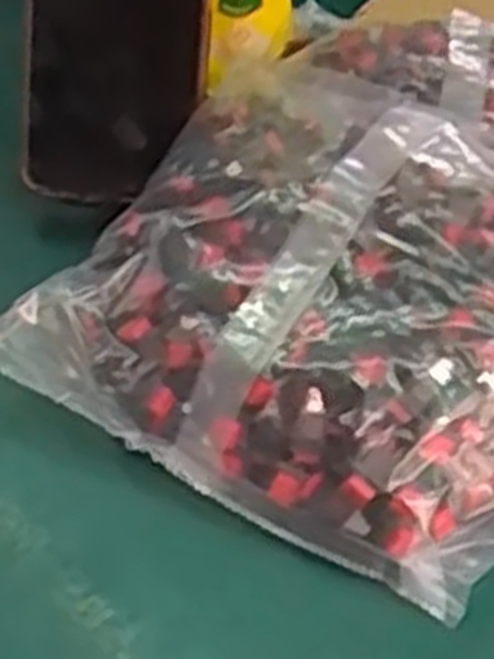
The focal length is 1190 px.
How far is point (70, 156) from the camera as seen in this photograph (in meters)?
0.498

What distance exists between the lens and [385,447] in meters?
0.387

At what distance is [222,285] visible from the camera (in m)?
0.413

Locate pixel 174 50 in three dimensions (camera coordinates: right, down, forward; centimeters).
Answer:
(-2.9, -11.3, 48.0)

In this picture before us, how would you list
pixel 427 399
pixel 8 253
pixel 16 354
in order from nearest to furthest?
1. pixel 427 399
2. pixel 16 354
3. pixel 8 253

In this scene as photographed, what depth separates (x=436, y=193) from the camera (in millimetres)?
428

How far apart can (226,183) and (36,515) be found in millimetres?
139

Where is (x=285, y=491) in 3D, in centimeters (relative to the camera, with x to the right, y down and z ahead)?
(1.3, 5.4, 39.9)

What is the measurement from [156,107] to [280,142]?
6.3 cm

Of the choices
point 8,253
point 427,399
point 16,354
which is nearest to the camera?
point 427,399

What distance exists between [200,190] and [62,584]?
0.501 ft

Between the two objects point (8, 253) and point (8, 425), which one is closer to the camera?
point (8, 425)

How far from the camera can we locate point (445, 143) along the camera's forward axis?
44.5cm

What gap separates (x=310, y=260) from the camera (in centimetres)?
41.2

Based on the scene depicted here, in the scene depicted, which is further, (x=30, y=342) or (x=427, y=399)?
(x=30, y=342)

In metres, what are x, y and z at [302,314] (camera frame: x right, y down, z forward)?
(0.019, -0.005, 0.404)

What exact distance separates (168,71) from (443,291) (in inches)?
6.11

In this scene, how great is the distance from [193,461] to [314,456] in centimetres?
4.2

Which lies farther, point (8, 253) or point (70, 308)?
point (8, 253)

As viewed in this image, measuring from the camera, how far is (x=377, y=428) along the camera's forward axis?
388 mm

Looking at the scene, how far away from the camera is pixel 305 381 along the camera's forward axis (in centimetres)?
39.9

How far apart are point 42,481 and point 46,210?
0.154m

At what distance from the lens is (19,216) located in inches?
20.63
